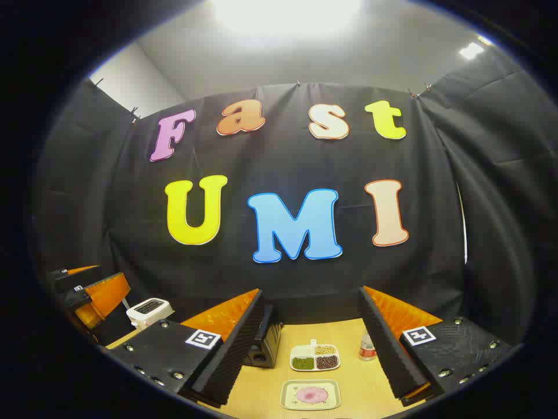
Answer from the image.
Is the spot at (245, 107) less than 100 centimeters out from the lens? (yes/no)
yes
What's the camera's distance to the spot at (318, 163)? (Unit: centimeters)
63.5 centimeters from the camera.
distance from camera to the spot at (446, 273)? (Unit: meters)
0.484 meters or so.
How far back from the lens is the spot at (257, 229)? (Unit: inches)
It's 25.8 inches away.
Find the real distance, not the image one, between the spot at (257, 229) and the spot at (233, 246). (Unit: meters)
The distance is about 0.119 meters.
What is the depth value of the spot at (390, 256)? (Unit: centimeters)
Somewhere near 56.8 centimeters.
